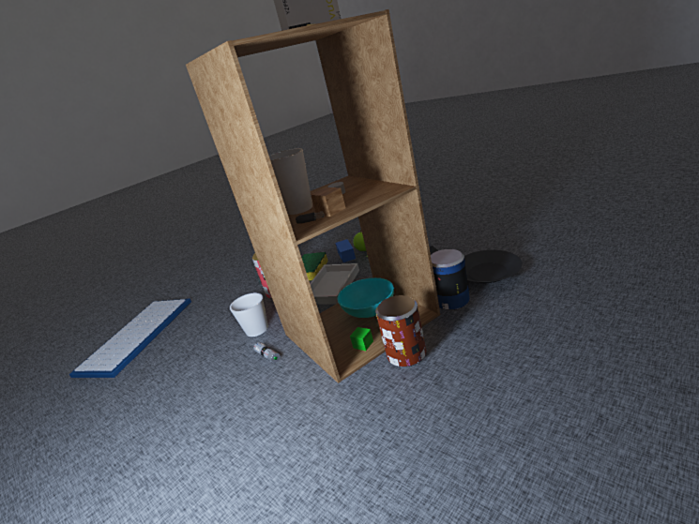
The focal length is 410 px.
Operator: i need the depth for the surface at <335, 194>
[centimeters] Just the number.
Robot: 69.0
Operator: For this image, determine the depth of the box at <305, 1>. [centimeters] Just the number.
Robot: 62.0
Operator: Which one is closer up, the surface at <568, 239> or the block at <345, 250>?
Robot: surface at <568, 239>
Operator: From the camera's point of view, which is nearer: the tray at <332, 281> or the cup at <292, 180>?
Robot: cup
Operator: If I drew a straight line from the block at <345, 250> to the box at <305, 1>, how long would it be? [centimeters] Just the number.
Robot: 66.1
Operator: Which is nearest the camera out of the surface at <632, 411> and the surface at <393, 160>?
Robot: surface at <632, 411>
